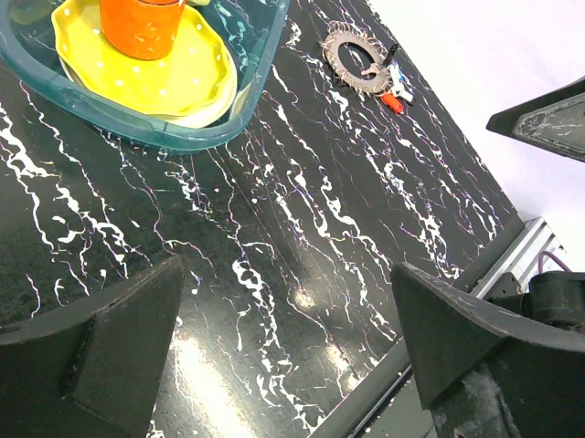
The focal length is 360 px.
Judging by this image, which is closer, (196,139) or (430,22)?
(196,139)

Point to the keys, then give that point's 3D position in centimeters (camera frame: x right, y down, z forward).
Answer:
[339,35], at (8.5, -34.7, 65.5)

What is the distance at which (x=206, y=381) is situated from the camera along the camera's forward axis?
35.1cm

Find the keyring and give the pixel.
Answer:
(342, 67)

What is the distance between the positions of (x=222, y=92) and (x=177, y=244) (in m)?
0.20

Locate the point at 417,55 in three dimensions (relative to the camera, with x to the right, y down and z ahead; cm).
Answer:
(26.3, -35.7, 75.4)

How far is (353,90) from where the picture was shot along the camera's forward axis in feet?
2.03

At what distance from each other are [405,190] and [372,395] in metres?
0.32

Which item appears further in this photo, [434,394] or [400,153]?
[400,153]

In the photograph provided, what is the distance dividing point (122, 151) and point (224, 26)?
10.78 inches

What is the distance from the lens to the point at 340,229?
0.49 m

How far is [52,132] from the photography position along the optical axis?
1.218 feet

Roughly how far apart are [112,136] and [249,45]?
267 mm

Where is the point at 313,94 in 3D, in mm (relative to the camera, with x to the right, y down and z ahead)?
(31, -205, 570)

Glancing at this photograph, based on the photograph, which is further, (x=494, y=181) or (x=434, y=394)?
(x=494, y=181)

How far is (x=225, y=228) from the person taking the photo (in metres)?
0.42

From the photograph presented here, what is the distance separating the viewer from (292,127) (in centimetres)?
52.3

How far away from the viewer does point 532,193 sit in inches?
28.72

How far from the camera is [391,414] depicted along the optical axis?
1.397ft
